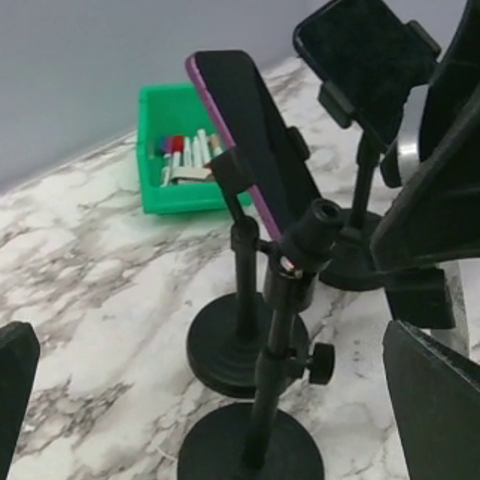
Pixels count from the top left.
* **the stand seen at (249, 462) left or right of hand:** right
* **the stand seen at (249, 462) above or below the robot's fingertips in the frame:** below
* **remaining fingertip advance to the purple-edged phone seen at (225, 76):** 24.3 centimetres
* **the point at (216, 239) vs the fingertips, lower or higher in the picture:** higher
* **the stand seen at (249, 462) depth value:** 43.3 centimetres
